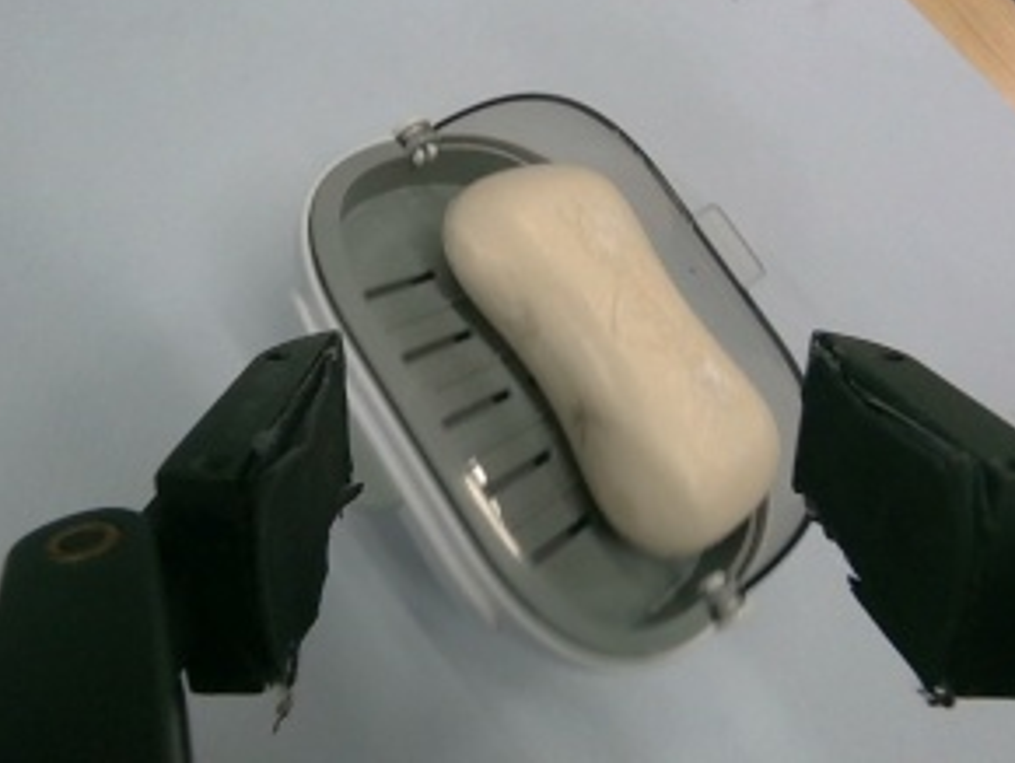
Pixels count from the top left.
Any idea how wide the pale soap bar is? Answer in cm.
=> 3.7 cm
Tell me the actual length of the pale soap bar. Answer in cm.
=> 8.9 cm
